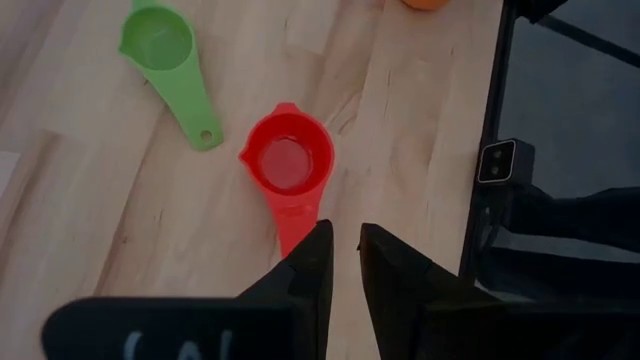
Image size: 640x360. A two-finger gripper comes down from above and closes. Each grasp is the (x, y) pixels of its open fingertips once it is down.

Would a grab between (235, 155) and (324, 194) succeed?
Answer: Yes

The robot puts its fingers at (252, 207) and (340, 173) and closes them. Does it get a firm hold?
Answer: Yes

